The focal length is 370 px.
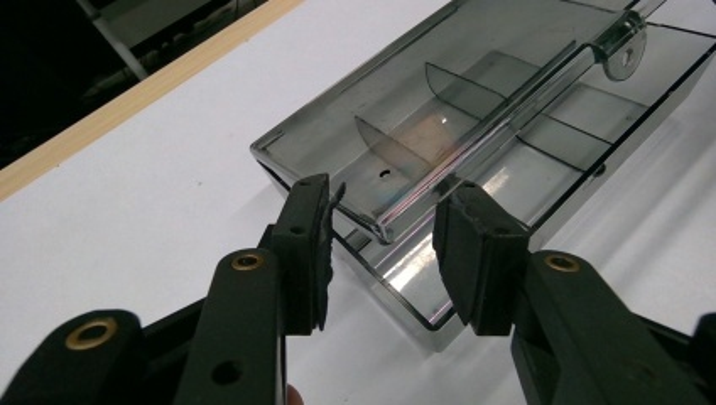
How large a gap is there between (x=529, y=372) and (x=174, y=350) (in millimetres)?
67

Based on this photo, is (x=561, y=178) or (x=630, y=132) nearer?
(x=630, y=132)

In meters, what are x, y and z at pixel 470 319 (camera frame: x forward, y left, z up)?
(0.086, -0.026, -0.027)

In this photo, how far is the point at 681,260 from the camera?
15.4cm

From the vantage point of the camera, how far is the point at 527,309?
7.4 centimetres

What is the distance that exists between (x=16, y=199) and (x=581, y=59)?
40.8cm

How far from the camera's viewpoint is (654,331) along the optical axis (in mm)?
64

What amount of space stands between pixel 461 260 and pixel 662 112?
0.462 feet

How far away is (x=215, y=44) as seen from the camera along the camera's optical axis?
0.415 m

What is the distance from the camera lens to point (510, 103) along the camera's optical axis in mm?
191

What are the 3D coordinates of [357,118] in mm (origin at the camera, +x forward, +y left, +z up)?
(213, 1, 49)

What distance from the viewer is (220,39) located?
0.420m

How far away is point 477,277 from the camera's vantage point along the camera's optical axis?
0.261 ft

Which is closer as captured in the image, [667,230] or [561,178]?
[667,230]

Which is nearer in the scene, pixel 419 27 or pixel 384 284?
pixel 384 284

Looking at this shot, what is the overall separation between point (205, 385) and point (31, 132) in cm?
188.1

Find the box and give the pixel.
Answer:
(514, 93)

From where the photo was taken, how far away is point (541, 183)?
190 millimetres
